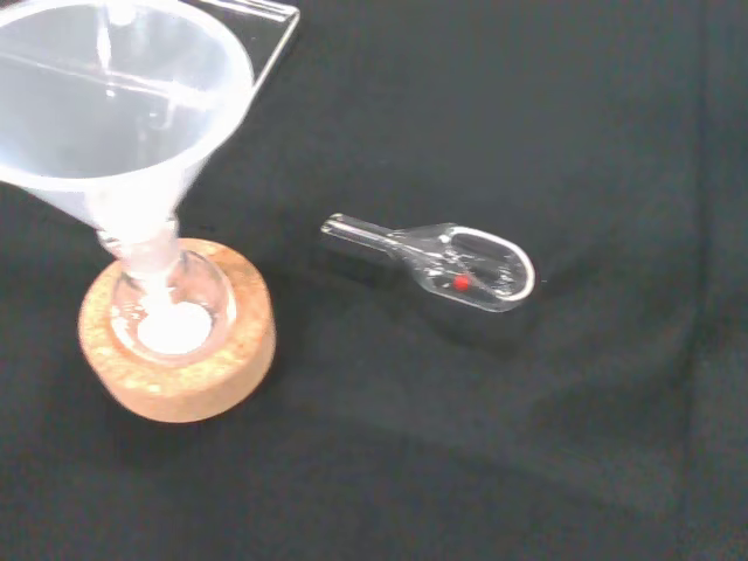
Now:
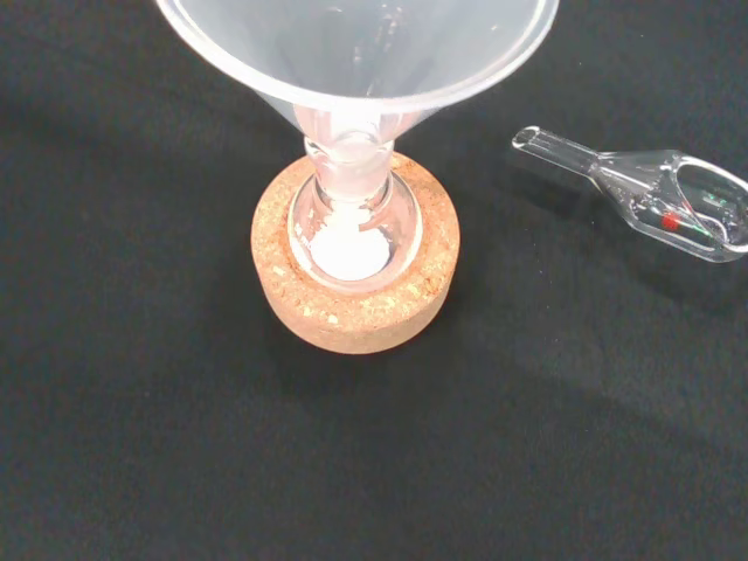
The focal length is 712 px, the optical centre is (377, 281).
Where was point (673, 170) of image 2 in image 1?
[448, 238]
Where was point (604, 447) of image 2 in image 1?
[410, 477]
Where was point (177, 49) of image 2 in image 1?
hidden
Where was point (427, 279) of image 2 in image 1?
[240, 346]
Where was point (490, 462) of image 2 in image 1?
[309, 503]
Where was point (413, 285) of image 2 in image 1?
[227, 352]
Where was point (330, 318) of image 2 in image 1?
[151, 387]
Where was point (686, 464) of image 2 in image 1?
[481, 485]
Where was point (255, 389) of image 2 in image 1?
[92, 464]
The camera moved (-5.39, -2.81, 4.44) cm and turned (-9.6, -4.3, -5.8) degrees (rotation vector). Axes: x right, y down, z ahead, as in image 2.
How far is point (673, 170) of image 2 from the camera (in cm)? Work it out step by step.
Match in image 1: (448, 238)
Lens distortion: small
With the camera's turn undone = (448, 238) rotated by (9.6, 4.3, 5.8) degrees = (515, 125)
Parallax in x = 515 - 673 = -158 px
Pixels from centre = 515 - 377 = 138 px
Depth = (focal length * move right - pixels from centre * move ahead) / parallax = (712 * (-5.39) - 138 * 4.44) / (-158) = (-3837.68 - 612.72) / (-158) = -4450.4 / (-158) = 28.2 cm
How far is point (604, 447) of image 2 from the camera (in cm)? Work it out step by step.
Match in image 1: (410, 477)
Lens distortion: small
With the camera's turn undone = (410, 477) rotated by (9.6, 4.3, 5.8) degrees = (448, 359)
Parallax in x = 448 - 604 = -156 px
Pixels from centre = 448 - 377 = 71 px
Depth = (focal length * move right - pixels from centre * move ahead) / parallax = (712 * (-5.39) - 71 * 4.44) / (-156) = (-3837.68 - 315.24) / (-156) = -4152.92 / (-156) = 26.6 cm
